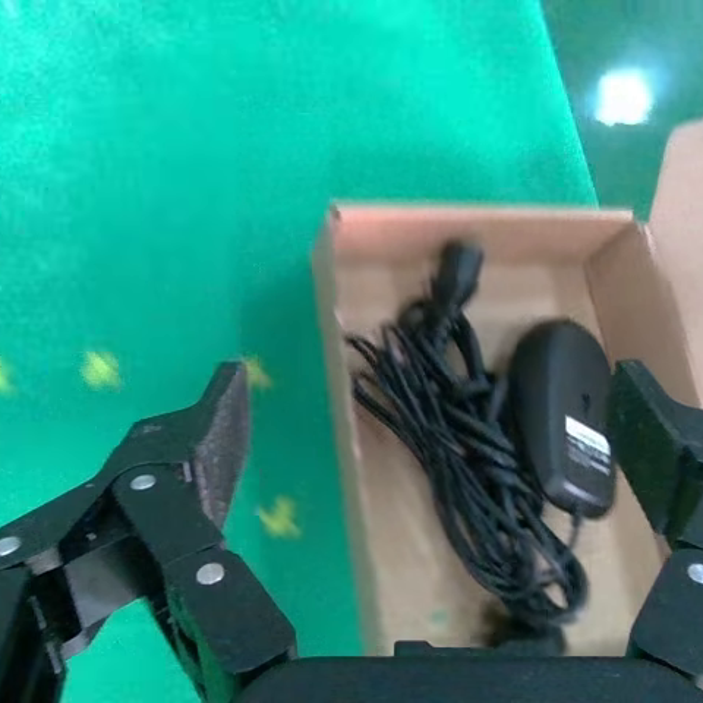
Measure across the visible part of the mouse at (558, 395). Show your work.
Actual size: about 10.3 cm
Endpoints: (555, 319), (564, 509)
Size in the image = sqrt((564 - 555)^2 + (509 - 319)^2) = 190 px
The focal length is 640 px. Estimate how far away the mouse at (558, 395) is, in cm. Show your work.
Depth = focal length * actual size / size in the image = 640 * 10.3 / 190 = 34.7 cm
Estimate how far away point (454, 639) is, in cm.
30.8
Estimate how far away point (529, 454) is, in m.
0.322
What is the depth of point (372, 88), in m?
0.407
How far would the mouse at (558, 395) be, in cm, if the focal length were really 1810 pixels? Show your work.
Depth = focal length * actual size / size in the image = 1810 * 10.3 / 190 = 98.1 cm
